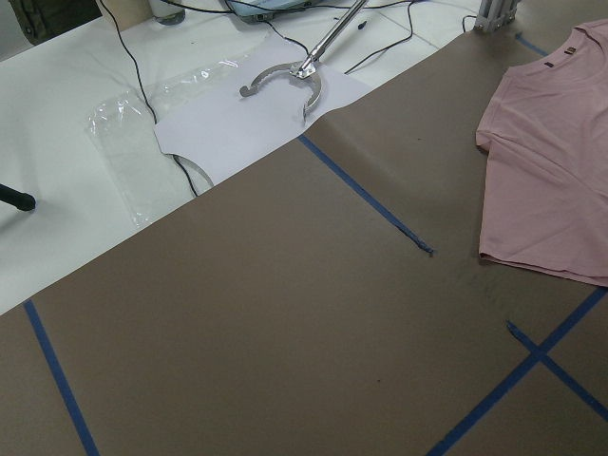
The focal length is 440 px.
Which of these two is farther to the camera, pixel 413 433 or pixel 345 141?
pixel 345 141

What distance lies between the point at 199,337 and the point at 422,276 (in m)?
0.25

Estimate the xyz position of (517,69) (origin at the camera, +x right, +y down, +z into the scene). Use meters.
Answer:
(0.324, -0.245, 0.671)

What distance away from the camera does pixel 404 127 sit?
623mm

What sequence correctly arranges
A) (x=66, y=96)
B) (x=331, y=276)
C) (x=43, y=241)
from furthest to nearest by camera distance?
(x=66, y=96) > (x=43, y=241) > (x=331, y=276)

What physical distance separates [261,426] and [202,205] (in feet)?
0.91

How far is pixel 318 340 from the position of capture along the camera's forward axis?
46.6 cm

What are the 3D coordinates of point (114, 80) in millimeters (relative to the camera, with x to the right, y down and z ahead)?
(-379, -301, 882)

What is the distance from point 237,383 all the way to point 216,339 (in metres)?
0.05

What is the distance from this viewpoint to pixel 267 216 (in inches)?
21.88

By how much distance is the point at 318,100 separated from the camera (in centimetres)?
80.1

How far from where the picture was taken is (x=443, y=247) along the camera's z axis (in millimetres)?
516

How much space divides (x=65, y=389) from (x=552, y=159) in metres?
0.64

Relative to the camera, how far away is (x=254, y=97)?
823mm

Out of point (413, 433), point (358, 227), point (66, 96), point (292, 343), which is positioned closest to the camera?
point (413, 433)

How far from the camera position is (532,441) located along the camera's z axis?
402mm

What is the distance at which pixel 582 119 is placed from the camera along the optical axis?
2.000 ft

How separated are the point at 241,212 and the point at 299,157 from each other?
0.378 feet

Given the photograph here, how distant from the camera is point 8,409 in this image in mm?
447

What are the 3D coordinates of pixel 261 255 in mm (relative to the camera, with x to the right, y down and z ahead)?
(-51, 29, 526)

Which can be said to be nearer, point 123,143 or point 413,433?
point 413,433

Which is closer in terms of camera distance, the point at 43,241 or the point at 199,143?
the point at 43,241

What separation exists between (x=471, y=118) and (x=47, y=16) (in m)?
1.23
